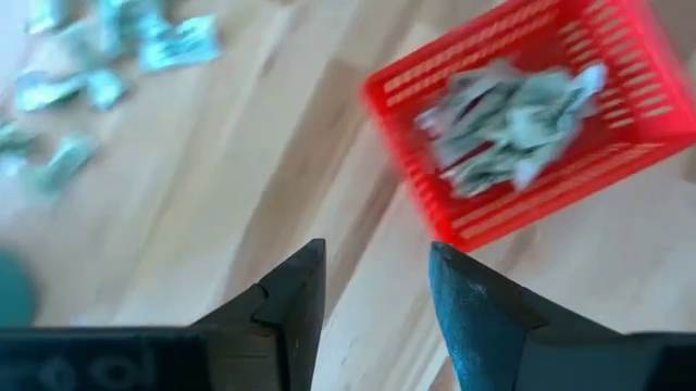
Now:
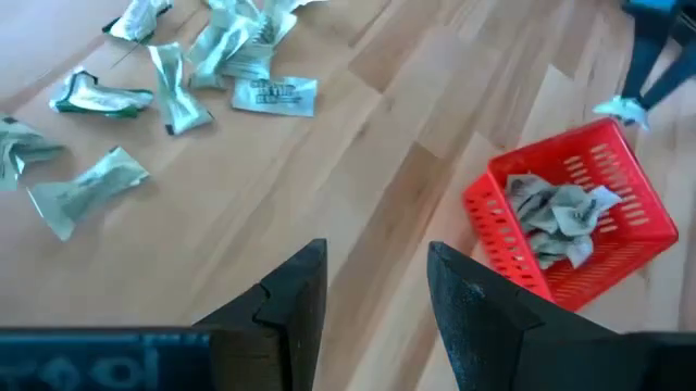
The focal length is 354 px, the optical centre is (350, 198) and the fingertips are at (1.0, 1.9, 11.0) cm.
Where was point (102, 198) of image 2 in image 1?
[69, 173]
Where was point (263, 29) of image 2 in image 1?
out of view
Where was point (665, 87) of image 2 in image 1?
out of view
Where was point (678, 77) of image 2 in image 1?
out of view
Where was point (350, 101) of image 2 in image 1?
[256, 26]
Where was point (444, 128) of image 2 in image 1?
[371, 29]
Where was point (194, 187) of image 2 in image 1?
[127, 153]
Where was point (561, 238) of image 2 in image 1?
[515, 151]
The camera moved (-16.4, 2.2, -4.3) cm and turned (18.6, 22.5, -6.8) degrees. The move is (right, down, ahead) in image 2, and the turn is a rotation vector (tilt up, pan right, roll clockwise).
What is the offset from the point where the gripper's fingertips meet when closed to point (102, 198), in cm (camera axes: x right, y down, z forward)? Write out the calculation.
Same point in image 1: (69, 173)
Lens distortion: small
Corrected for the turn = (69, 173) rotated by (-18.6, -22.5, 6.8) degrees = (-295, 245)
Parallax in x = -295 - 102 = -397 px
Pixels from centre = -295 - 350 = -645 px
Depth = (focal length * move right - pixels from centre * move ahead) / parallax = (354 * (-16.4) - (-645) * (-4.3)) / (-397) = (-5805.6 - 2773.5) / (-397) = -8579.1 / (-397) = 21.6 cm
Right of the camera ~ -15.3 cm
Down from the camera ~ 0.0 cm
From the fingertips = (right, down, depth) - fingertips = (-15.3, 0.0, 21.6) - (1.0, 1.9, 11.0) = (-16.3, -1.9, 10.6) cm
If I closed now, would that point be between the fingertips? no
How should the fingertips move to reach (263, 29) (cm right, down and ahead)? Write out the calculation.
Same point in image 1: out of view, so can't triangulate
Estimated depth ~ 26.6 cm
Right of the camera = (x - centre x) * depth / focal length = (263 - 350) * 26.6 / 354 = -6.5 cm
Down from the camera = (y - centre y) * depth / focal length = (29 - 198) * 26.6 / 354 = -12.7 cm
From the fingertips = (right, down, depth) - fingertips = (-6.5, -12.7, 26.6) - (1.0, 1.9, 11.0) = (-7.5, -14.6, 15.6) cm
If I closed now, would that point be between the fingertips? no
